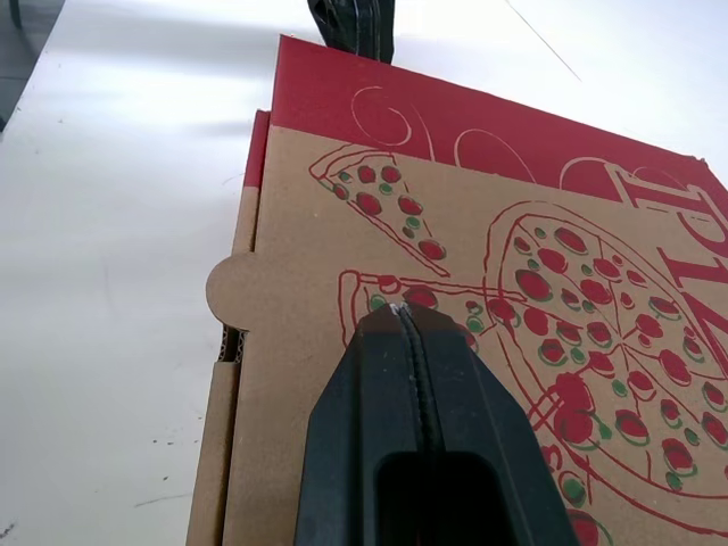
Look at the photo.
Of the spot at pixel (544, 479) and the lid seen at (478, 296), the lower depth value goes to the spot at pixel (544, 479).
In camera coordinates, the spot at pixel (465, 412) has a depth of 6.3 centimeters.
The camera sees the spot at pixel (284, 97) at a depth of 14.3 centimeters.
